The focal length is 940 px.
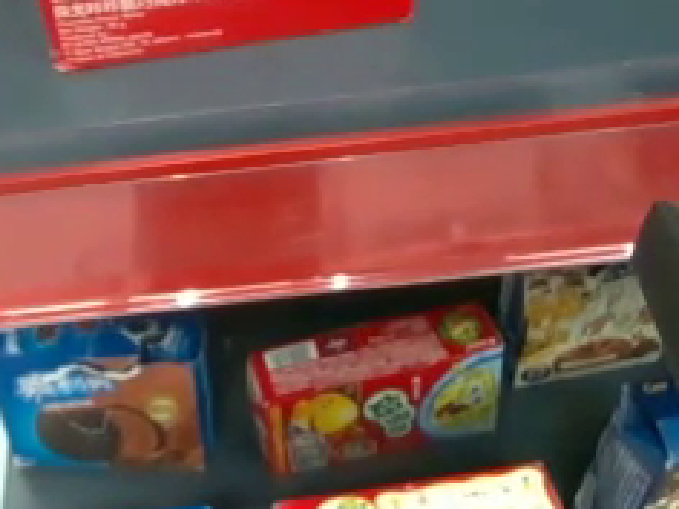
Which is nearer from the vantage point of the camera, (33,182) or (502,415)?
(33,182)

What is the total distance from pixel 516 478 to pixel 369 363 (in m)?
0.10

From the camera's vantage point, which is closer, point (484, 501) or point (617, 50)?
point (617, 50)

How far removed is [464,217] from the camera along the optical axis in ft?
0.80

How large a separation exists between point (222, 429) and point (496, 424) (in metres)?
0.18

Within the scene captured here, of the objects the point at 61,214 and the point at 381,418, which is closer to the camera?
the point at 61,214

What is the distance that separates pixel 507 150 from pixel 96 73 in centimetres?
10.6

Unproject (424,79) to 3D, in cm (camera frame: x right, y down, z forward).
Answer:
(2.0, -4.3, 23.9)

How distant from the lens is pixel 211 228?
0.777ft

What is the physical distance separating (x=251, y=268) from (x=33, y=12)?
9.8cm

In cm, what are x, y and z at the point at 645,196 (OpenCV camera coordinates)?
(7.5, -1.4, 24.9)

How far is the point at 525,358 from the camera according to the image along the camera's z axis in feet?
2.08

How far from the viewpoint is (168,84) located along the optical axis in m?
0.24

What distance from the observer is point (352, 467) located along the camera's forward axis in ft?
2.01

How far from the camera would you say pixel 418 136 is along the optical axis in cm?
23.3

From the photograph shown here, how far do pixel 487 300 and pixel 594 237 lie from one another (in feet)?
1.21

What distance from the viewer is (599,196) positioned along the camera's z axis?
0.811 ft

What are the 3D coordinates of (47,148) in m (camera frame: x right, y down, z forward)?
(-0.073, -0.027, 0.228)

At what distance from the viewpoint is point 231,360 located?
0.62 m

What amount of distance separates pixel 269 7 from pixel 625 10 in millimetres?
92

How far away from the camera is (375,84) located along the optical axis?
23.8cm
